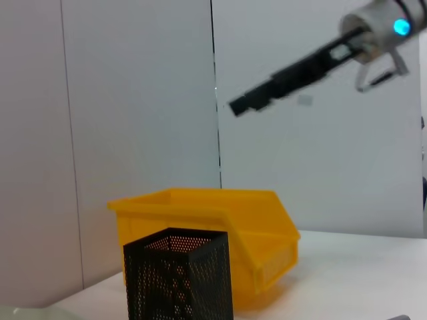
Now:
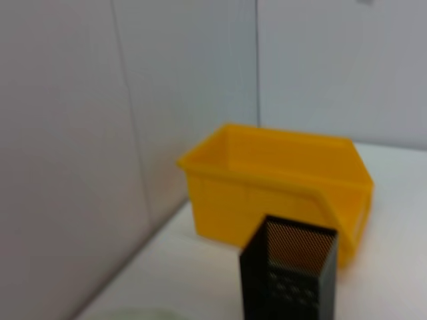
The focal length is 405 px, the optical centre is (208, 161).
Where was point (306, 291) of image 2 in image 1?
[180, 272]
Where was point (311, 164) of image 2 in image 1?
[243, 219]
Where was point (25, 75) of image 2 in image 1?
out of view
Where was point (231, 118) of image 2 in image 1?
hidden
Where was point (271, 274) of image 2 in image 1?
[150, 259]
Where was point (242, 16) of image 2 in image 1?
[202, 113]
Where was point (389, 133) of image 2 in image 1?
[342, 223]
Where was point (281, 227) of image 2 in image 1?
[181, 239]
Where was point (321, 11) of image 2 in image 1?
[270, 112]
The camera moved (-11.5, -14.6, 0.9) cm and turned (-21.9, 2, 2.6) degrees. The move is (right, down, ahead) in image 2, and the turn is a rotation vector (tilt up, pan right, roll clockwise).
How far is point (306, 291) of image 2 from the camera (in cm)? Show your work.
In image 1: (180, 272)
Lens distortion: small
Corrected for the turn = (180, 272) rotated by (21.9, -2, -2.6) degrees = (168, 116)
Shift in y = 116 - 291 = -175 px
Pixels from centre = 116 - 161 = -45 px
Depth = (focal length * move down - pixels from centre * move ahead) / shift = (405 * (-14.6) - (-45) * 0.9) / (-175) = (-5913 - (-40.5)) / (-175) = -5872.5 / (-175) = 33.6 cm
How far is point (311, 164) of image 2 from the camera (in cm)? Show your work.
In image 1: (243, 219)
Lens distortion: small
Corrected for the turn = (243, 219) rotated by (21.9, -2, -2.6) degrees = (228, 61)
Shift in y = 61 - 164 = -103 px
Pixels from centre = 61 - 161 = -100 px
Depth = (focal length * move down - pixels from centre * move ahead) / shift = (405 * (-14.6) - (-100) * 0.9) / (-103) = (-5913 - (-90)) / (-103) = -5823 / (-103) = 56.5 cm
